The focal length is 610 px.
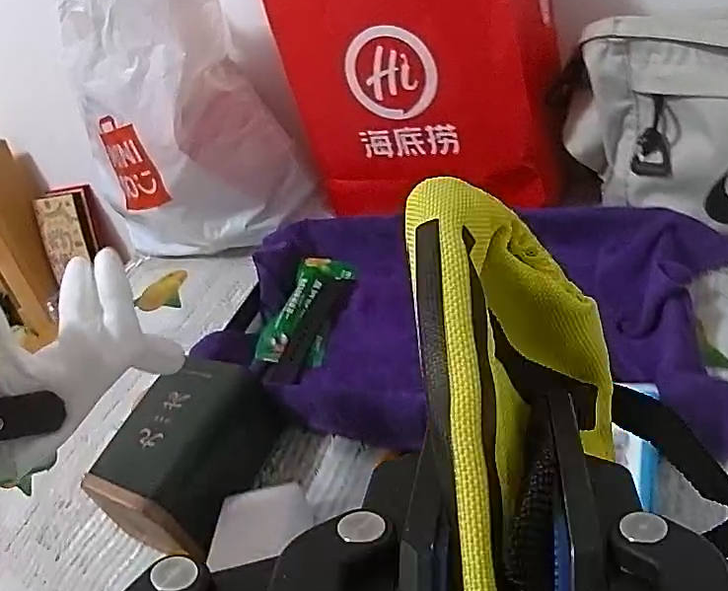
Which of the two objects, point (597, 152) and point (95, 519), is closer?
point (95, 519)

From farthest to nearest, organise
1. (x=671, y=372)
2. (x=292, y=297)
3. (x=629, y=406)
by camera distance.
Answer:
(x=292, y=297) → (x=671, y=372) → (x=629, y=406)

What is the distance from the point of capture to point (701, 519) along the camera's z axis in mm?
265

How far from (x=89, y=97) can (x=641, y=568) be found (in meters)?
0.620

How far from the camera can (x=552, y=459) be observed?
0.092 meters

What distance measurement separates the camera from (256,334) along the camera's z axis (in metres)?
0.489

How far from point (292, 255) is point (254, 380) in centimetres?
18.4

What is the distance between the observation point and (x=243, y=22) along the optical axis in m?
0.650

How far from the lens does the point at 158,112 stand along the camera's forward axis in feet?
1.717

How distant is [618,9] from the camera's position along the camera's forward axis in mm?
481

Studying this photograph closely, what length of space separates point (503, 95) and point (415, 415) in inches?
10.42

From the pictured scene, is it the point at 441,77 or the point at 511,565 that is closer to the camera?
the point at 511,565

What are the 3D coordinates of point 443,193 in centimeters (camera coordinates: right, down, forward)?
(1.4, -1.8, 10.3)

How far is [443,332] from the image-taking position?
92 mm

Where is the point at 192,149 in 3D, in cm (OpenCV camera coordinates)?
(-16.4, -13.1, 54.2)

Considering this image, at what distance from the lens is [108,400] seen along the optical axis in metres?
0.508

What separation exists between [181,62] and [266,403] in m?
0.313

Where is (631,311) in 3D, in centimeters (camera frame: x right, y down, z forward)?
(18.1, 1.2, 38.6)

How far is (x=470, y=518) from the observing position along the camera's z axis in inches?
3.14

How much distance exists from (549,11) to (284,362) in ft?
1.220

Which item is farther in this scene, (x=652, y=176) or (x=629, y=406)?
(x=652, y=176)

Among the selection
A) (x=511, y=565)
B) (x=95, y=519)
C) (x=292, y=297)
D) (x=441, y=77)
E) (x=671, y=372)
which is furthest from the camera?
(x=292, y=297)

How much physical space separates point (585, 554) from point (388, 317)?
1.345 ft
